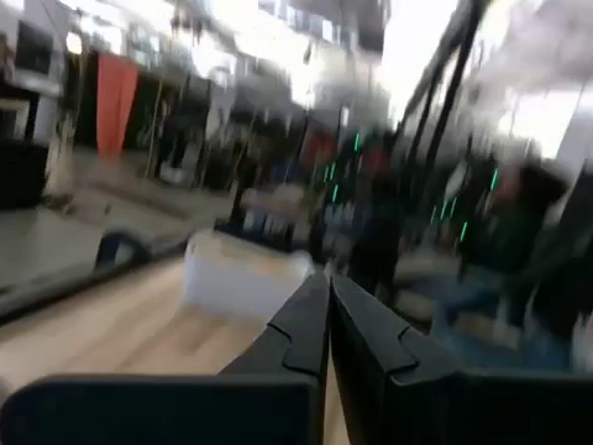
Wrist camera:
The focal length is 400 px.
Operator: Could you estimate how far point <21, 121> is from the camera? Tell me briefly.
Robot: It's 3.48 meters away.
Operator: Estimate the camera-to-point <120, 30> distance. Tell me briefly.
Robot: Somewhere near 4.46 meters.
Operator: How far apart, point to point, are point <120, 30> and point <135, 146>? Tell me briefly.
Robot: Estimated: 1.31 meters.
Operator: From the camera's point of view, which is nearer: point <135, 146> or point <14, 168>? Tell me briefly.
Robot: That's point <14, 168>.
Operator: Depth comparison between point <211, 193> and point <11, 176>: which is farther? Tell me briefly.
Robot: Point <211, 193> is the more distant one.
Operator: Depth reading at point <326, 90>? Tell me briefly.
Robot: The camera is 4.77 meters from point <326, 90>.
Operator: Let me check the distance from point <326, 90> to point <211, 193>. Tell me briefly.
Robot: I get 1.94 meters.
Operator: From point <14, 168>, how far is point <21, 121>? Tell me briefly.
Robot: Approximately 0.62 meters.
